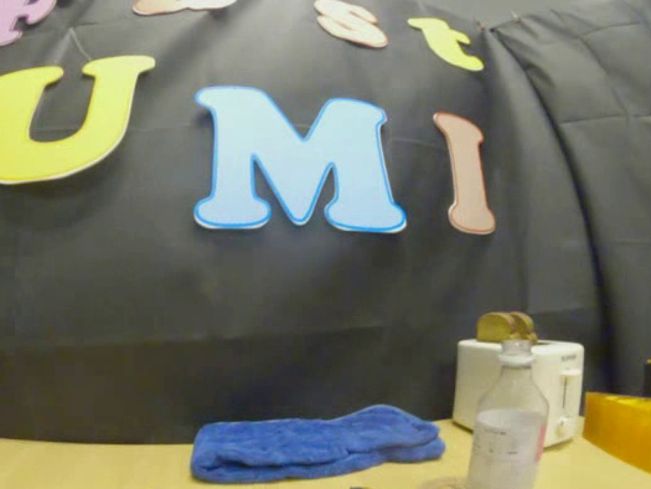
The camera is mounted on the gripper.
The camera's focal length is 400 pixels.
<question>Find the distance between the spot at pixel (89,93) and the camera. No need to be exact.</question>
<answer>61cm.</answer>
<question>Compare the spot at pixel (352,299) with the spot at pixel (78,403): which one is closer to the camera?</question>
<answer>The spot at pixel (78,403).</answer>
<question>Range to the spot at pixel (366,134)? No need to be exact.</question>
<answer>76cm.</answer>
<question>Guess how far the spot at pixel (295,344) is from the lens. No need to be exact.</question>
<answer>63cm.</answer>
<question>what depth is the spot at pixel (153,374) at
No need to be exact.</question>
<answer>53cm.</answer>
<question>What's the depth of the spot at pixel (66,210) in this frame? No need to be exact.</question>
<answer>54cm.</answer>
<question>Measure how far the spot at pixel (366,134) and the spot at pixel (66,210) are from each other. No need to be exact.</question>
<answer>57cm.</answer>
